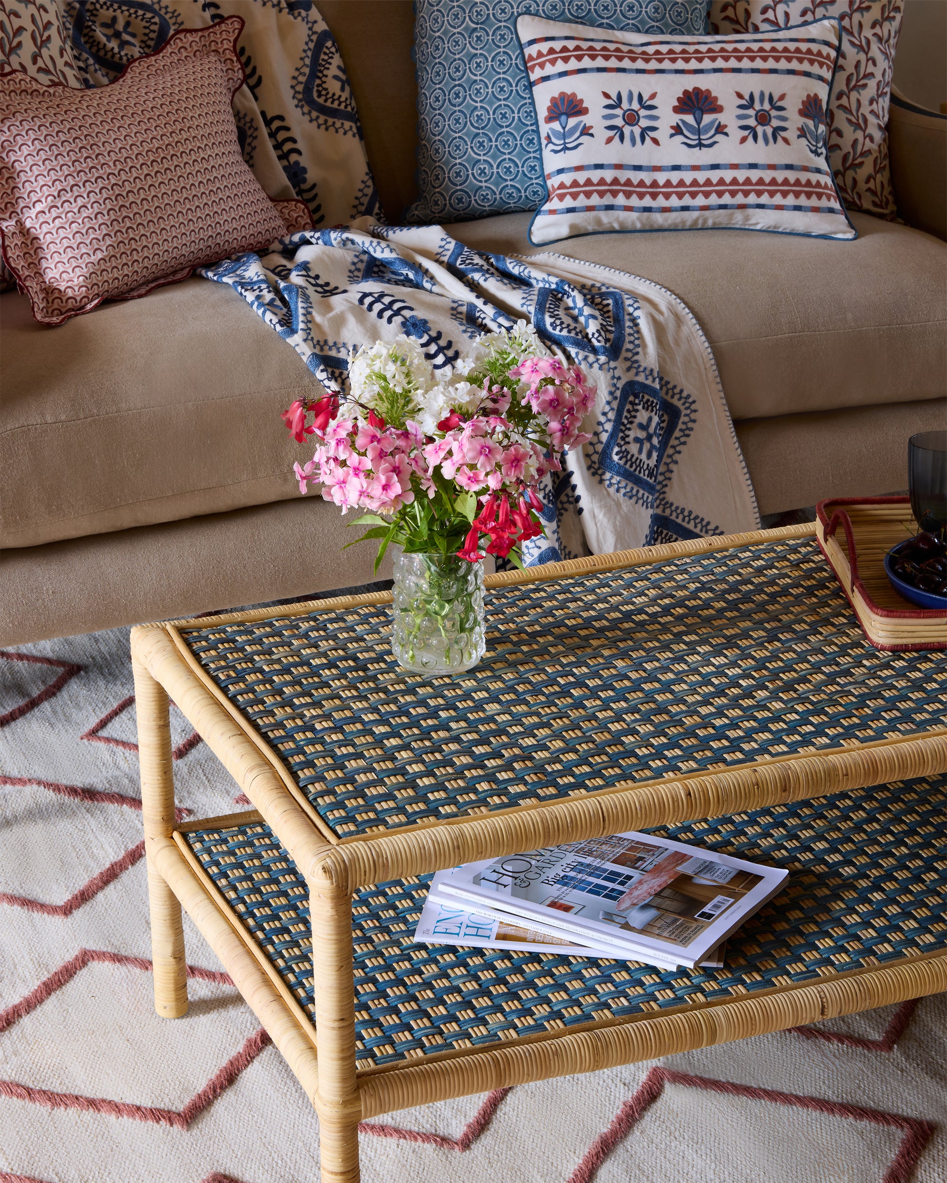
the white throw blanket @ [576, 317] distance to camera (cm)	300
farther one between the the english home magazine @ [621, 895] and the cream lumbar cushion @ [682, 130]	cream lumbar cushion
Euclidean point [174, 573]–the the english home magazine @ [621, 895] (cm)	101
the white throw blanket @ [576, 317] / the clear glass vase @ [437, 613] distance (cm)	109
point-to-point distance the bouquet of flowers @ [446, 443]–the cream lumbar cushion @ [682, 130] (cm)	160
